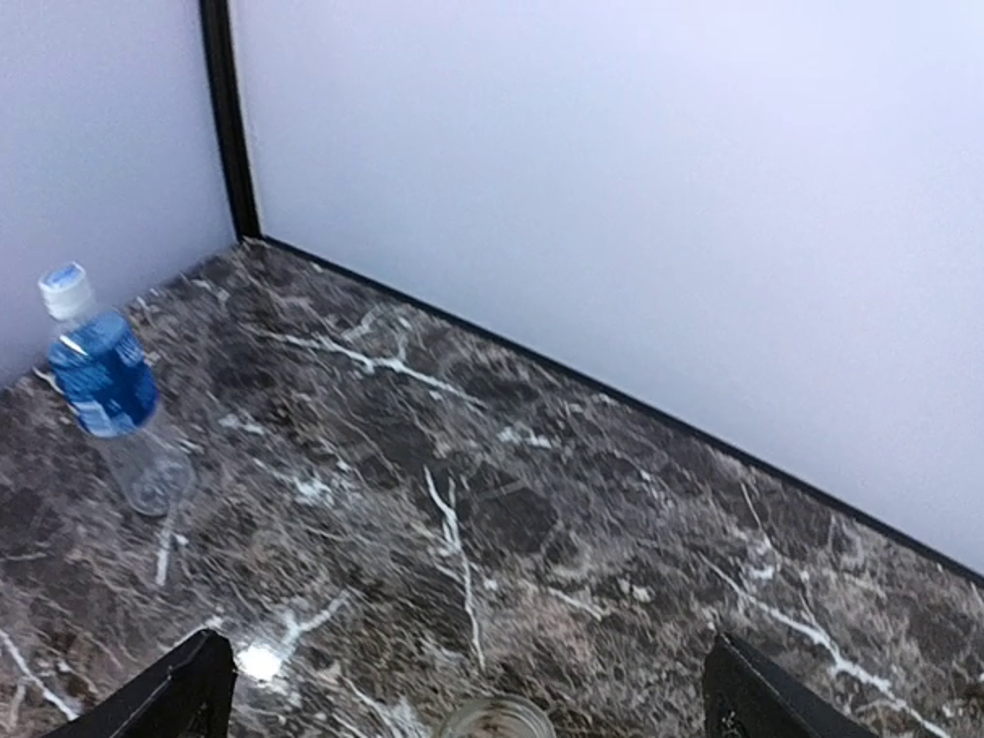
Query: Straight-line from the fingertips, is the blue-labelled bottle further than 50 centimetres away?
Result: no
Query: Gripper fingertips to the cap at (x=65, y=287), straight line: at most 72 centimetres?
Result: yes
